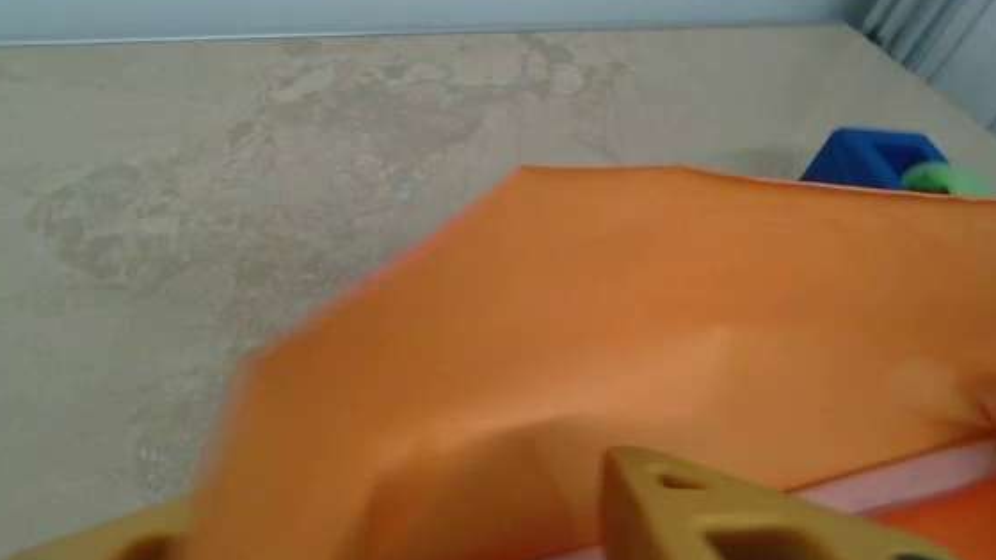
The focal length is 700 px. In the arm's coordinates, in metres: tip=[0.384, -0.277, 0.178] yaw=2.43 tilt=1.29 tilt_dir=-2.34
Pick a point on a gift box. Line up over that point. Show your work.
Gift box: at (893, 479)
Going straight down, the gripper lands at: (459, 489)
Offset right in the image ≈ 0.076 m
Offset up in the image ≈ 0.013 m
Image right, in the arm's axes = (cos(yaw), sin(yaw)) = (cos(2.43), sin(2.43)) = (-0.757, 0.653)
Image up, in the arm's axes = (-sin(yaw), cos(yaw)) = (-0.653, -0.757)
Move = offset right × image right + offset up × image up = 0.076 × (-0.757, 0.653) + 0.013 × (-0.653, -0.757) = (-0.066, 0.040) m
New position = tip + move = (0.384, -0.277) + (-0.066, 0.040) = (0.318, -0.237) m
Distance to move = √((-0.066)² + 0.040²) = 0.077 m
Lined up already (within 0.02 m)? 0.077 ≥ 0.02, so no
